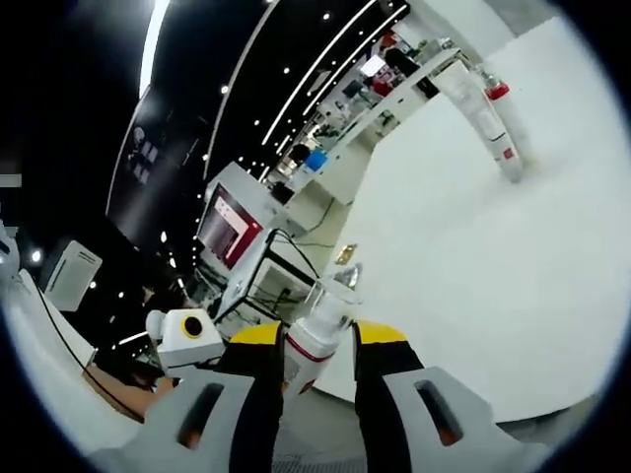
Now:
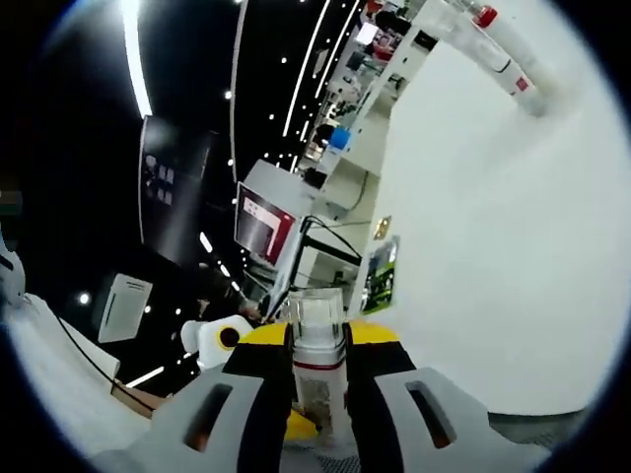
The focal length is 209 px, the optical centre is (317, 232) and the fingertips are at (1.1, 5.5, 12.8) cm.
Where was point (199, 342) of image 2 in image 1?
[164, 329]
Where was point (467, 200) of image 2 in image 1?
[435, 241]
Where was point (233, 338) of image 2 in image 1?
[196, 327]
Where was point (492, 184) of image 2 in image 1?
[461, 232]
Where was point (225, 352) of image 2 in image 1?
[190, 340]
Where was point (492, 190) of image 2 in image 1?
[460, 237]
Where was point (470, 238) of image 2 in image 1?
[432, 274]
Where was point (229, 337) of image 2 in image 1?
[193, 326]
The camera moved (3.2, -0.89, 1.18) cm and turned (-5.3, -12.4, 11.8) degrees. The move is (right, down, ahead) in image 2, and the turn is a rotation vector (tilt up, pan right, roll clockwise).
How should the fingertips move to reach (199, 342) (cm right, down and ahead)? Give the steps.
Match in image 1: (164, 329)
Lens distortion: too large to triangulate
Depth ≈ 17.1 cm
Right of the camera ≈ -12.3 cm
Down from the camera ≈ 11.5 cm
From the fingertips = (right, down, depth) - fingertips = (-12.3, 11.5, 17.1) - (1.1, 5.5, 12.8) = (-13.4, 6.0, 4.3) cm
Between the fingers? no
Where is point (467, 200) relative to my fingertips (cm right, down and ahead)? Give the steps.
Match in image 1: (435, 241)
Lens distortion: too large to triangulate
Depth ≈ 24.7 cm
Right of the camera ≈ 22.2 cm
Down from the camera ≈ -4.7 cm
From the fingertips = (right, down, depth) - fingertips = (22.2, -4.7, 24.7) - (1.1, 5.5, 12.8) = (21.1, -10.2, 11.9) cm
Between the fingers? no
